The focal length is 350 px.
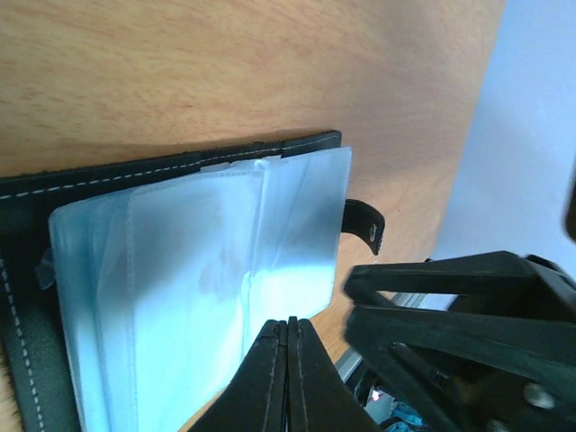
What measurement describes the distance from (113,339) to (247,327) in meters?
0.069

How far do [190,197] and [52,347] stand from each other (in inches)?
2.02

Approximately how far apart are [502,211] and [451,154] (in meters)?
0.184

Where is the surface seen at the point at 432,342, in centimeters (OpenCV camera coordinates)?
(5.0, 4.4, 11.9)

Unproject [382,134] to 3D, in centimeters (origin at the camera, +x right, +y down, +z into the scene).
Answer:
(6.8, -5.5, 24.7)

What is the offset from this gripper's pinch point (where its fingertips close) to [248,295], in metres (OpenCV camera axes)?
(-0.016, 0.001, 0.054)

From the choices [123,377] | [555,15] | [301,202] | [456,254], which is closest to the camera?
[123,377]

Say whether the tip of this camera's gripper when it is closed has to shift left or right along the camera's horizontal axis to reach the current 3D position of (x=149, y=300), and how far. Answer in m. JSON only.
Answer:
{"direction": "left", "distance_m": 0.040}

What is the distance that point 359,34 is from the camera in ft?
0.589

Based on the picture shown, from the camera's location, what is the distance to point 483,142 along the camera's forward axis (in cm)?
59.3

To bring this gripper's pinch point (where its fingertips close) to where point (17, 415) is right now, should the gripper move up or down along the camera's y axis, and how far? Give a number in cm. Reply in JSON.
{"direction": "down", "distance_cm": 1.7}

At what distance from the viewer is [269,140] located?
143mm

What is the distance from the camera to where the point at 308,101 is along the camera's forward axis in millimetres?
158

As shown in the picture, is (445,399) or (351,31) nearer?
(445,399)

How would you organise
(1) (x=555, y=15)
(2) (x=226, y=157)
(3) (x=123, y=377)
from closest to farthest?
(3) (x=123, y=377) → (2) (x=226, y=157) → (1) (x=555, y=15)

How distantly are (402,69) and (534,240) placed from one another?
19.64 inches

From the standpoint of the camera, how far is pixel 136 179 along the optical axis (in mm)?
95

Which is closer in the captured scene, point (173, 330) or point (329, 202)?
point (173, 330)

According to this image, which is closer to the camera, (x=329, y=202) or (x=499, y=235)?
(x=329, y=202)

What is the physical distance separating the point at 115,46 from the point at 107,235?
4.5cm

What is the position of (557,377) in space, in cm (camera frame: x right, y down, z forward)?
(8.2, 4.9, 10.5)

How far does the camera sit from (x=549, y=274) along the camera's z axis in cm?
15.1

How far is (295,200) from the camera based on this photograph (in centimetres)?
15.8

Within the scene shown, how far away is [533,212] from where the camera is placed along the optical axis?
577 millimetres

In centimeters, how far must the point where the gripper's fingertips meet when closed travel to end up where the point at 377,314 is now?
4.5

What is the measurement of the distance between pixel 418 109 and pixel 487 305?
0.652 feet

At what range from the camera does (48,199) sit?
0.254ft
